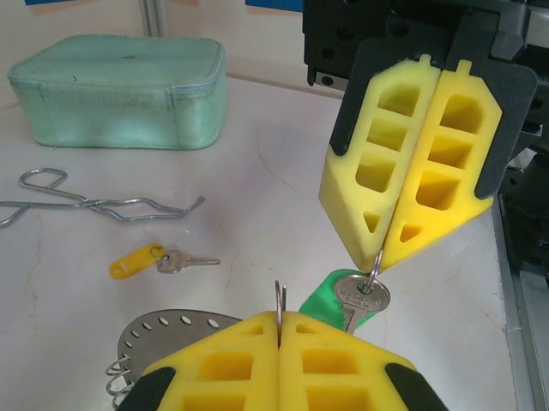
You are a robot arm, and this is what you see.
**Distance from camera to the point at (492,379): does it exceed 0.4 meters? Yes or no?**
No

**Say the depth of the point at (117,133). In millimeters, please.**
It's 434 millimeters away.

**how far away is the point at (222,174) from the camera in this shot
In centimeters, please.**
It's 41.8 centimeters away.

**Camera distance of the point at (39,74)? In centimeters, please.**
I'd estimate 40.1 centimeters.

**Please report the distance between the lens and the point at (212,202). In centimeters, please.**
It's roughly 37.2 centimeters from the lens.

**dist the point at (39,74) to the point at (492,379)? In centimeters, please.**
Around 54.3 centimeters.

